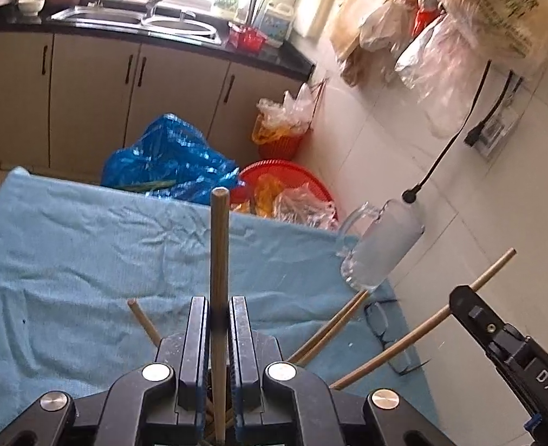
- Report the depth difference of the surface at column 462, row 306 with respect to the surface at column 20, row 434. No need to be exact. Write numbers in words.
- fourteen centimetres
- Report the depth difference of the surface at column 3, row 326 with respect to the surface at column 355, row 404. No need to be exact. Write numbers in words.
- nineteen centimetres
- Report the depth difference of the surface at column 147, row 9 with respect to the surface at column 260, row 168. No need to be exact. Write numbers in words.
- thirty-eight centimetres
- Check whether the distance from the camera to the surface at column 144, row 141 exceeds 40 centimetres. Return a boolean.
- true
